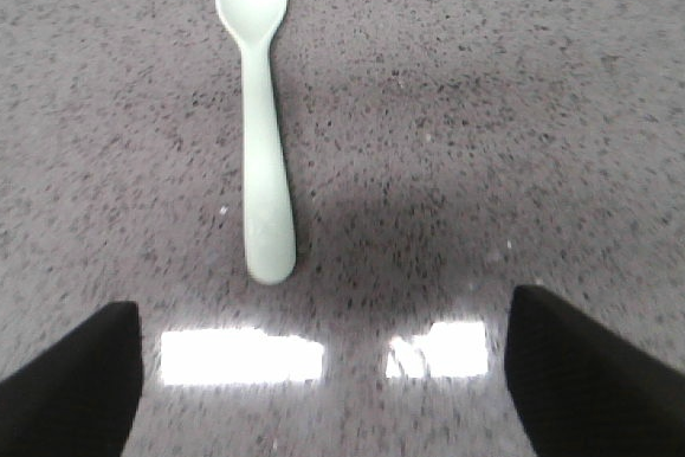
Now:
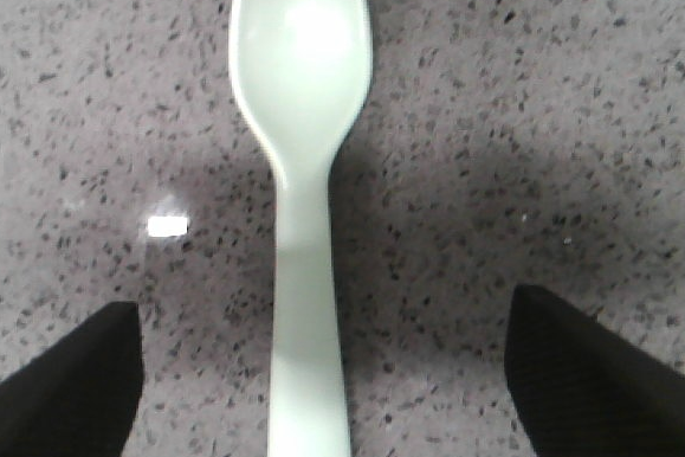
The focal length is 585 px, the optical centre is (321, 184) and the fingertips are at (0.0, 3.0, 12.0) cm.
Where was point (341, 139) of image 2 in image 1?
[274, 29]
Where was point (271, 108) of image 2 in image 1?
[237, 17]
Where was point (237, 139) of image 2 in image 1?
[221, 44]
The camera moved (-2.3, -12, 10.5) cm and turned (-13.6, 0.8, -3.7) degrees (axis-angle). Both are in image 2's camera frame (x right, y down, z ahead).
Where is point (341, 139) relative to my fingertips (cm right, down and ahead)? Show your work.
Match in image 1: (274, 29)
Lens distortion: small
Without the rotation = (274, 29) rotated by (13.6, -0.8, 3.7) degrees = (277, -136)
Disparity in y = -136 - 139 = -275 px
Pixels from centre = -136 - 184 = -320 px
Depth = (focal length * move down - pixels from centre * move ahead) / disparity = (585 * (-12) - (-320) * 10.5) / (-275) = (-7020 - (-3360)) / (-275) = -3660 / (-275) = 13.3 cm
Right of the camera = (x - centre x) * depth / focal length = (341 - 321) * 13.3 / 585 = 0.5 cm
Down from the camera = (y - centre y) * depth / focal length = (139 - 184) * 13.3 / 585 = -1.0 cm
Offset = (right, down, depth) - fingertips = (0.5, -1.0, 13.3) - (0.0, 3.0, 12.0) = (0.5, -4.0, 1.3) cm
Between the fingers? no
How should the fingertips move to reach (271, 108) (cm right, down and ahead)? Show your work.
Match in image 1: (237, 17)
Lens distortion: small
Without the rotation = (237, 17) rotated by (13.6, -0.8, 3.7) degrees = (236, -154)
Disparity in y = -154 - 108 = -262 px
Pixels from centre = -154 - 184 = -338 px
Depth = (focal length * move down - pixels from centre * move ahead) / disparity = (585 * (-12) - (-338) * 10.5) / (-262) = (-7020 - (-3549)) / (-262) = -3471 / (-262) = 13.2 cm
Right of the camera = (x - centre x) * depth / focal length = (271 - 321) * 13.2 / 585 = -1.1 cm
Down from the camera = (y - centre y) * depth / focal length = (108 - 184) * 13.2 / 585 = -1.7 cm
Offset = (right, down, depth) - fingertips = (-1.1, -1.7, 13.2) - (0.0, 3.0, 12.0) = (-1.1, -4.7, 1.2) cm
Between the fingers? no
